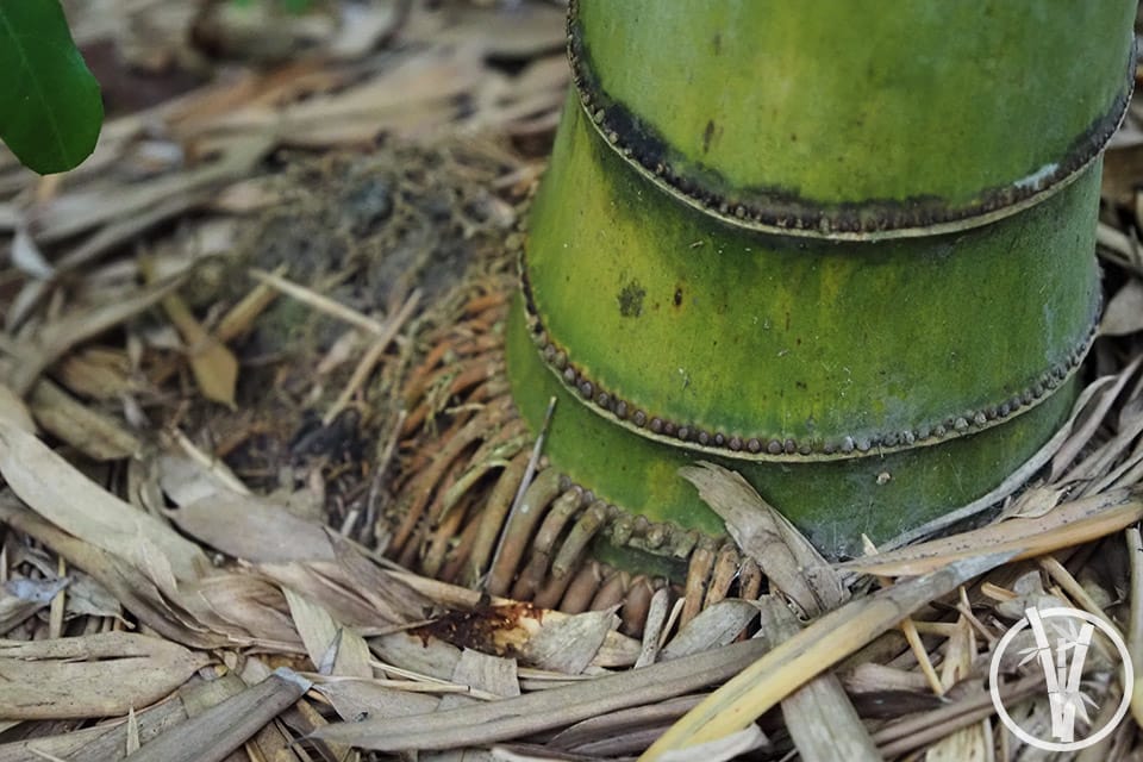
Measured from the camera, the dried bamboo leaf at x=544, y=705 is 0.481 m away.
